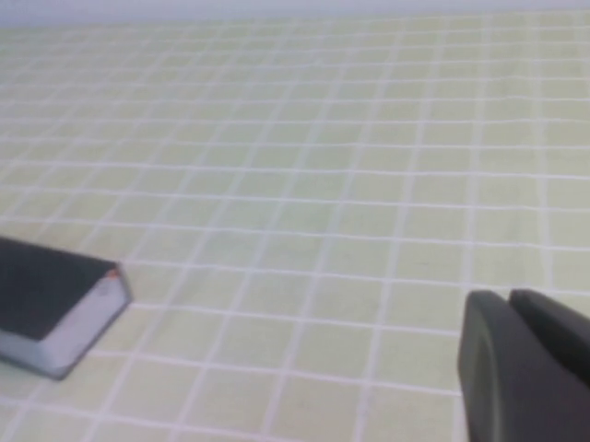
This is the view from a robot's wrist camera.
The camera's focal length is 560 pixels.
### Please verify whether the lens is less than 0.7 metres from the case at (55, 309). Return JSON.
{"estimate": true}

### Next, the distance between the case at (55, 309) and pixel (266, 349). Use m. Return JSON.
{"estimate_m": 0.129}

### What's the distance to pixel (255, 345) from the camera position? Use m. Return JSON.
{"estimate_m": 0.346}

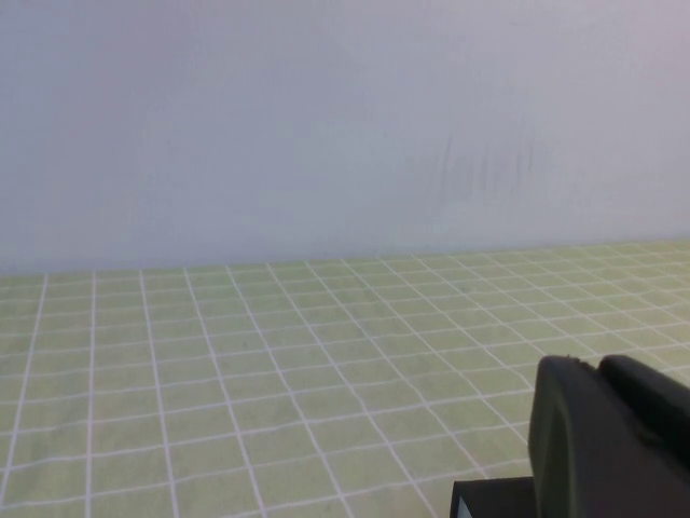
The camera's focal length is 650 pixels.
### Please verify whether the lens is less than 1 metre from the pale wall at (345, 119). Return JSON.
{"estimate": true}

### Next, the distance between pixel (61, 123) and the pale wall at (345, 119). Use m. Return JSON.
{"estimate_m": 0.295}

### What's the distance to pixel (108, 50) from the camera position? Use m. Return JSON.
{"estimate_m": 0.636}

